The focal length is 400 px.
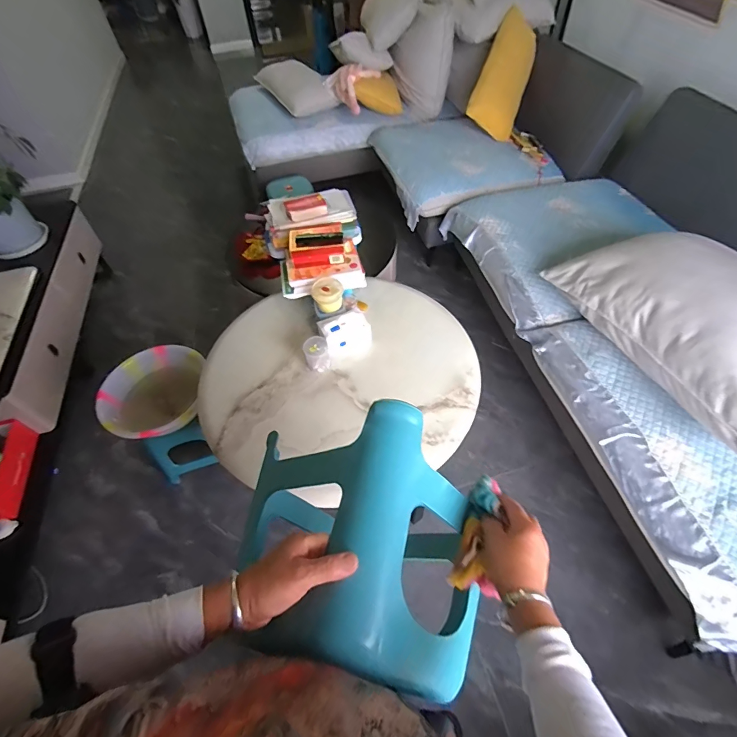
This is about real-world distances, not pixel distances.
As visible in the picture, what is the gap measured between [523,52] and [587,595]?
8.291 feet

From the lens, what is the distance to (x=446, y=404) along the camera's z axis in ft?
3.775

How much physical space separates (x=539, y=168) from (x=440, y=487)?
6.957 feet

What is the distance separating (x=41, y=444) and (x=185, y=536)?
0.667 metres

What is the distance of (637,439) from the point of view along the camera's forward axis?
1.092m

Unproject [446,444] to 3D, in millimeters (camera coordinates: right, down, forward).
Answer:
(212, 207, 1084)

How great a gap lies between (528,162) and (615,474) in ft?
5.568

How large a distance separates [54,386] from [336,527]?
6.103 feet

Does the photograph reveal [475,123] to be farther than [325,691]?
Yes

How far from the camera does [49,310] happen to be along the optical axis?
64.26 inches

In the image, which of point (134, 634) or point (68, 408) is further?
point (68, 408)

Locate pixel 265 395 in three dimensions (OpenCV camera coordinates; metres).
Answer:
(-0.313, 0.081, 1.207)

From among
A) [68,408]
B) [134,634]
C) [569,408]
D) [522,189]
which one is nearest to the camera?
[134,634]

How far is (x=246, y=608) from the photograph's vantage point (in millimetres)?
375

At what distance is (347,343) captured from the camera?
1254mm

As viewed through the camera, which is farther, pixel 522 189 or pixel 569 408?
pixel 522 189

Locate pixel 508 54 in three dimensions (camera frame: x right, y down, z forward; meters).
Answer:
(0.723, -1.628, 2.061)

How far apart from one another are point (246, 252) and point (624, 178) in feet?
6.576

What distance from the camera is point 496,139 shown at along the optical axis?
2.168 m

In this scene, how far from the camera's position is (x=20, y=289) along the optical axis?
1.553 meters

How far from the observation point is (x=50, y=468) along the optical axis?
1532mm

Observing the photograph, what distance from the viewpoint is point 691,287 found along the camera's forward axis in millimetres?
1108

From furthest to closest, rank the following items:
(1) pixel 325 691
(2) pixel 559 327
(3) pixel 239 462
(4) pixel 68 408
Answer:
(4) pixel 68 408
(2) pixel 559 327
(3) pixel 239 462
(1) pixel 325 691
